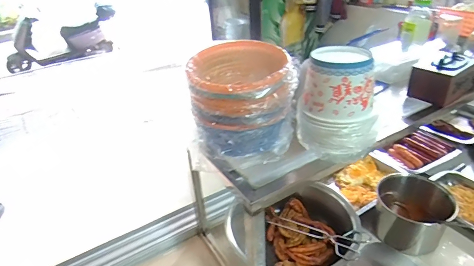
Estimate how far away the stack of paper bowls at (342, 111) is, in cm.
58.3
